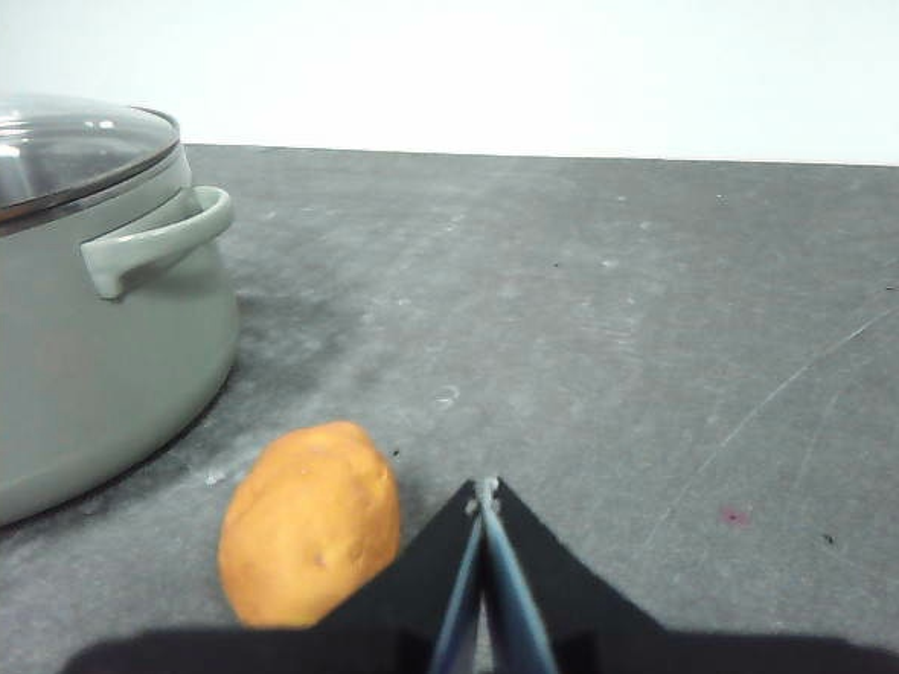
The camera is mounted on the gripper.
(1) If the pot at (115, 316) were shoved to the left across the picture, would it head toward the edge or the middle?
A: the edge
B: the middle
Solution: A
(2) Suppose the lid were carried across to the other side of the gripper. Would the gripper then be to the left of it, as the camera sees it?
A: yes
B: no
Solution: A
